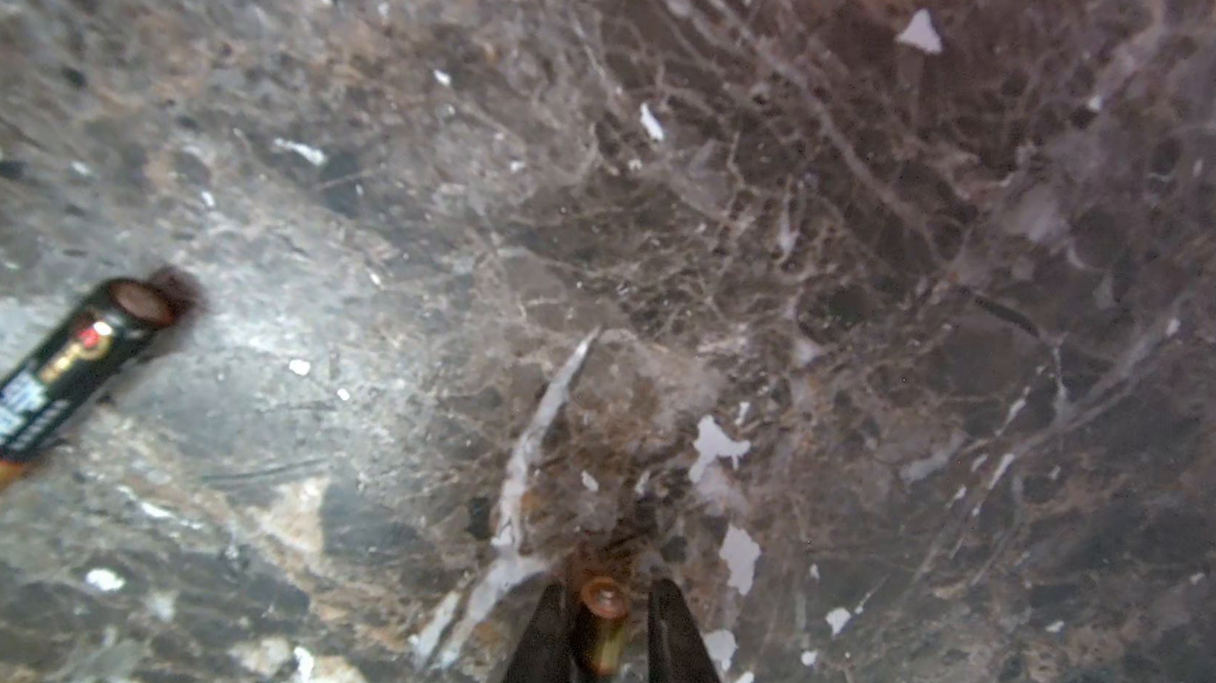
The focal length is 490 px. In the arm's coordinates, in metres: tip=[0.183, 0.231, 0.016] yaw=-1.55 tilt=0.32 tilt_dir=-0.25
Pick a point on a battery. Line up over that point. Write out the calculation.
Battery: pixel (602, 640)
Where the gripper would land: (600, 608)
Offset right in the image ≈ 0.000 m
Offset up in the image ≈ -0.004 m
Image right, in the arm's axes = (cos(yaw), sin(yaw)) = (cos(-1.55), sin(-1.55)) = (0.021, -1.000)
Image up, in the arm's axes = (-sin(yaw), cos(yaw)) = (1.000, 0.021)
Move = offset right × image right + offset up × image up = 0.000 × (0.021, -1.000) + (-0.004) × (1.000, 0.021) = (-0.004, 0.000) m
New position = tip + move = (0.183, 0.231) + (-0.004, 0.000) = (0.179, 0.231) m
Distance to move = √((-0.004)² + 0.000²) = 0.004 m
Lined up already (within 0.02 m)? 0.004 < 0.02, so yes
